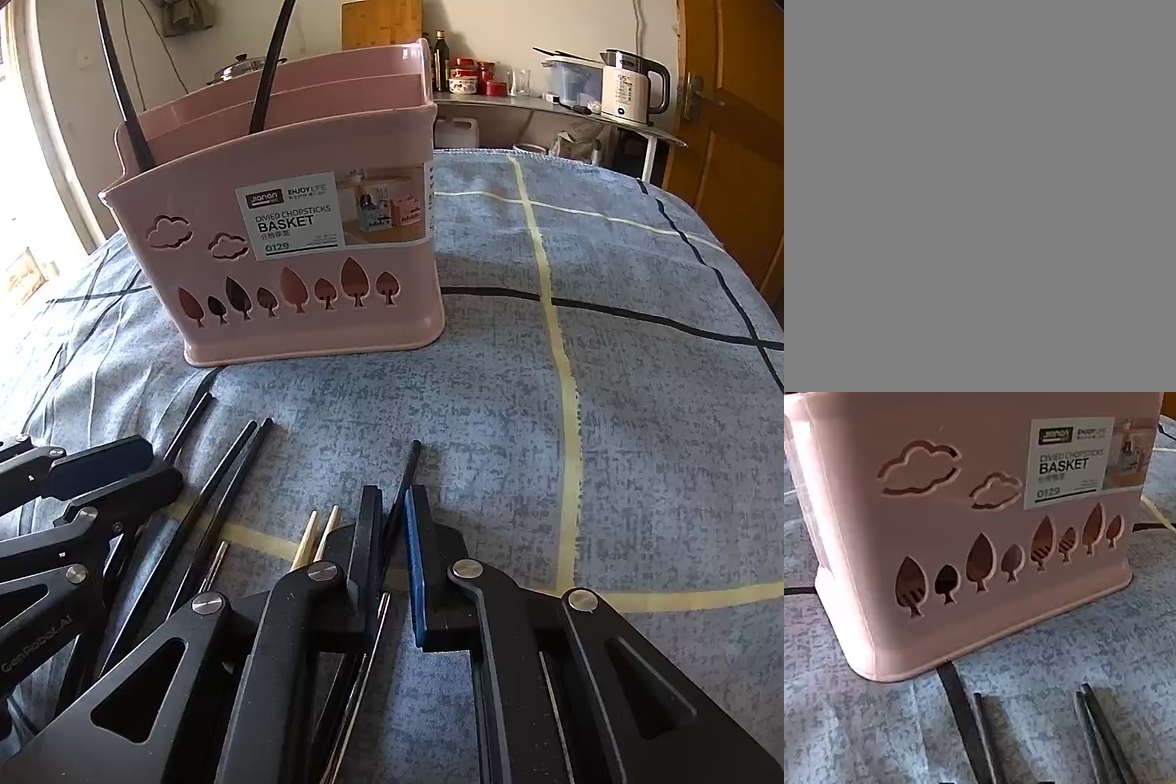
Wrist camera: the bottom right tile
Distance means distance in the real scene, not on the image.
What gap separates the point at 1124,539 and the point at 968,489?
9.3cm

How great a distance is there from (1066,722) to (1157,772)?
37 millimetres

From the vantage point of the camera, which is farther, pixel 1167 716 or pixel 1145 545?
pixel 1145 545

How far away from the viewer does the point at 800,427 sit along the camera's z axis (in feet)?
0.33

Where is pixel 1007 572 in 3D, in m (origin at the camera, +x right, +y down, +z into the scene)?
(0.010, -0.006, 0.165)

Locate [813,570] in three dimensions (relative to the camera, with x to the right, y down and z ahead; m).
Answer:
(-0.090, -0.013, 0.217)

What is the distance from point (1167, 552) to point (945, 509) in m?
0.15

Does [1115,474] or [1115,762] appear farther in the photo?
[1115,474]

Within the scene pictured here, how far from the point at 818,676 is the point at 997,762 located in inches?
3.17

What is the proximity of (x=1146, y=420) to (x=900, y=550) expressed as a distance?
11.0 centimetres

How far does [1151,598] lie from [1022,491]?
0.09 meters

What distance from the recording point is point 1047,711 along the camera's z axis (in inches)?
5.55

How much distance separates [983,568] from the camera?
15.7 cm

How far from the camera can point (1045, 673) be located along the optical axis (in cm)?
15.5

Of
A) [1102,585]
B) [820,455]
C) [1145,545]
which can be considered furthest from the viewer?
[1145,545]

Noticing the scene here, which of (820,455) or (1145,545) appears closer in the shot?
(820,455)

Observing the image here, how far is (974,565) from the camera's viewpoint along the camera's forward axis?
154 millimetres

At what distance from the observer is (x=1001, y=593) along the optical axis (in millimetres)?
168

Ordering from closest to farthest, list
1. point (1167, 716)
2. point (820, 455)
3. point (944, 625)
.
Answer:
1. point (820, 455)
2. point (1167, 716)
3. point (944, 625)

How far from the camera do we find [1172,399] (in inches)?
53.09

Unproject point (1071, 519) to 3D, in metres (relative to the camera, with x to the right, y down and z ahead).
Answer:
(0.036, -0.029, 0.166)

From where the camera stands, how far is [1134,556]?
0.732ft

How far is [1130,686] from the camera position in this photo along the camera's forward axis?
14.9 centimetres
